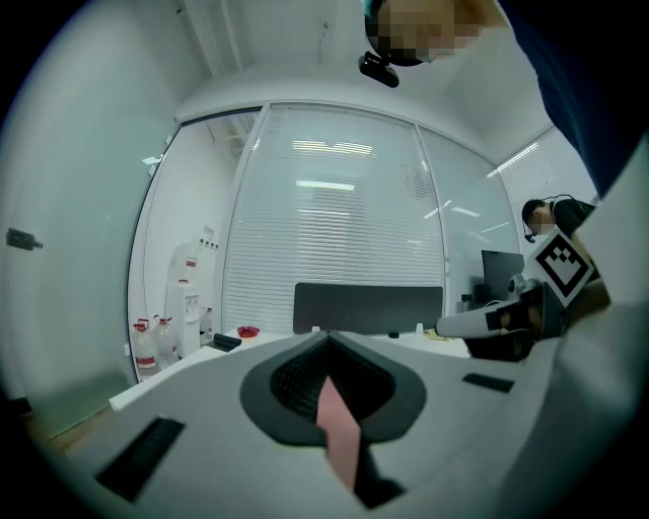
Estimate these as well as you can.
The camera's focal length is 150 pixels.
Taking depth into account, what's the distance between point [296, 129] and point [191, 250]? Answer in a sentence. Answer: Measured in 3D, the distance from point [296, 129] to point [191, 250] is 170.8 cm.
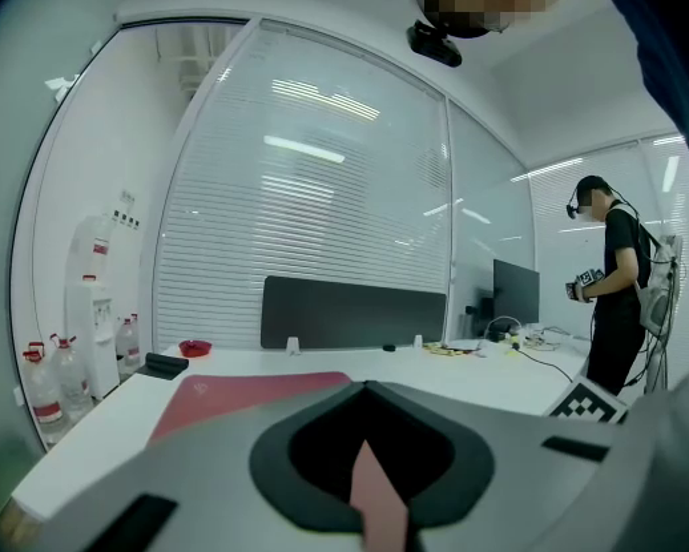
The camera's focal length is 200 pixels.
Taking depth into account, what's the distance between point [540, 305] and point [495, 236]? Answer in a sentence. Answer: Measured in 3D, the distance from point [540, 305] to point [495, 236] is 96.1 cm.
